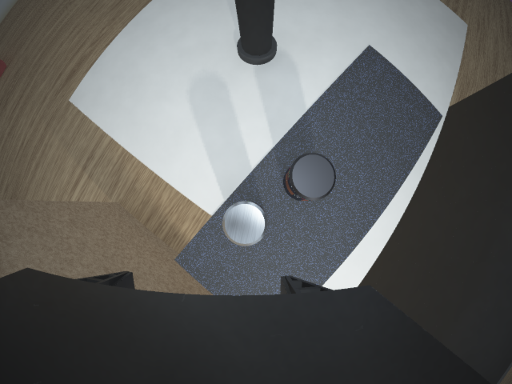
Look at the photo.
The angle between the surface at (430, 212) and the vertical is 0°.
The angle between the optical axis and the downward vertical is 3°.
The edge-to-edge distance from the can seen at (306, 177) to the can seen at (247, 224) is 5.5 centimeters.
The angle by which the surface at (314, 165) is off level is 0°.
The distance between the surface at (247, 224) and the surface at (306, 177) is 11.3 centimeters.
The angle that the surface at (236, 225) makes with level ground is 0°.
